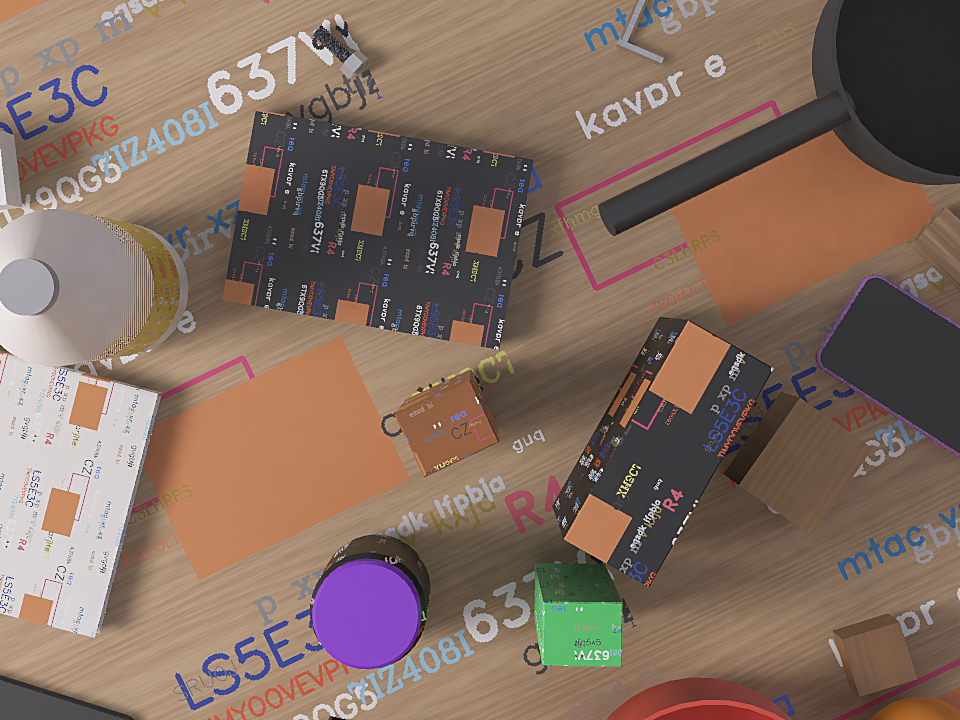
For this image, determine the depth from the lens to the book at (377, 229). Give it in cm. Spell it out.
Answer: One hundred forty-three centimetres
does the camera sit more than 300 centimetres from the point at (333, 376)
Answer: No
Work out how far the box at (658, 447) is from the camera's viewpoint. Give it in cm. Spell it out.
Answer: One hundred twenty-five centimetres
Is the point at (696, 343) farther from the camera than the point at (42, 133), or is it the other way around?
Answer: The point at (42, 133)
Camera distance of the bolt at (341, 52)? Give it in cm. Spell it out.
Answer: One hundred forty-four centimetres
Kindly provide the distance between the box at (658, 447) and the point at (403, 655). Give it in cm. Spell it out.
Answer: Twenty-two centimetres
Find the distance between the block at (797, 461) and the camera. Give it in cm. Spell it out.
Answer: One hundred thirty-seven centimetres
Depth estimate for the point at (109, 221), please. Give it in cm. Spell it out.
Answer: One hundred twenty-eight centimetres
